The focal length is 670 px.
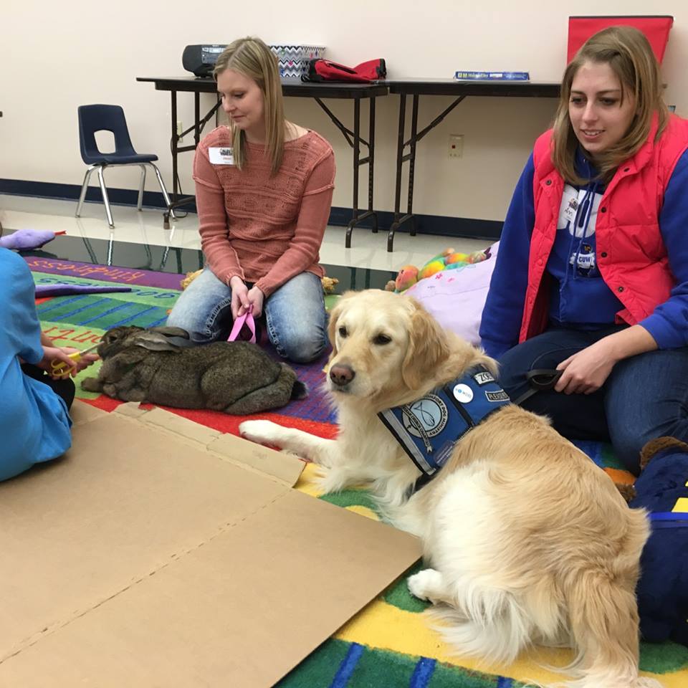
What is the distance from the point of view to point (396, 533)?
5.83 feet

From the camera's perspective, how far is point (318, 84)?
4.81m

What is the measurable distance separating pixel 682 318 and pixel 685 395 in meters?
0.24

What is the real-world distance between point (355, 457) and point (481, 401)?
44cm

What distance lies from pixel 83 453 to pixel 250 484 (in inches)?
21.3

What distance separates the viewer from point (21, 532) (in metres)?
1.68

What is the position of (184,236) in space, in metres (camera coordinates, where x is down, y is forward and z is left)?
(-0.87, 5.42, 1.29)

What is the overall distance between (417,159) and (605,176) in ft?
12.2

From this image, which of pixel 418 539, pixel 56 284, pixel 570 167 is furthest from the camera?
pixel 56 284

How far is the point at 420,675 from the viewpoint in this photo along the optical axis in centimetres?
139

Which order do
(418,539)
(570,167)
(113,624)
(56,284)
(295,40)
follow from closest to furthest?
(113,624)
(418,539)
(570,167)
(56,284)
(295,40)

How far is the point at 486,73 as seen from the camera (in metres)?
4.91

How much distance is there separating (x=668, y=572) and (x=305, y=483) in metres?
1.05

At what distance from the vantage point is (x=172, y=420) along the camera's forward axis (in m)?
2.31

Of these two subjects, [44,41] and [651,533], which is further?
[44,41]

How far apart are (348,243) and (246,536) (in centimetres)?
370

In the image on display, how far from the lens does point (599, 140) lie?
6.68 feet

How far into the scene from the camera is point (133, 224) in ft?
19.1

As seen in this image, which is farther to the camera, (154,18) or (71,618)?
(154,18)

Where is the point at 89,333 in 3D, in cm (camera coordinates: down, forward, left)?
(-5, 315, 120)

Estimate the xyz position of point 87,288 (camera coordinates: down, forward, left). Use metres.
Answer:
(-0.31, 3.73, 1.43)

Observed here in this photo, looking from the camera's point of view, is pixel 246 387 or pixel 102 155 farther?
pixel 102 155

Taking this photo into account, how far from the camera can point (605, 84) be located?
1944 millimetres
